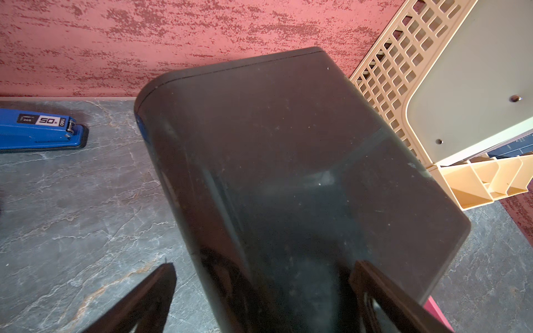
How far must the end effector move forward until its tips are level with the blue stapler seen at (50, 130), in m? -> 0.165 m
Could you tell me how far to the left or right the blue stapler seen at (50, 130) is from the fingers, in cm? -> left by 26.8 cm
